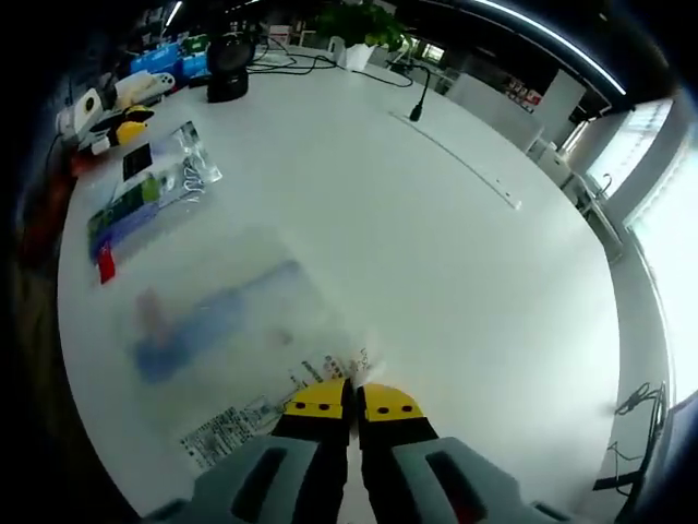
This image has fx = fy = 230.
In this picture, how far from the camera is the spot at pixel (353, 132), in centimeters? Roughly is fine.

28 cm

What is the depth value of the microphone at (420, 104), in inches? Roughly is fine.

14 in

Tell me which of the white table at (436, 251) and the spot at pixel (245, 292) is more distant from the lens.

the white table at (436, 251)

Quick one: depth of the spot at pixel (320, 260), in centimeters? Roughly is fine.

16 cm

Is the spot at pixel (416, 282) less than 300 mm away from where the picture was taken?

yes

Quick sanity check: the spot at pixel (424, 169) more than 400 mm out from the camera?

no

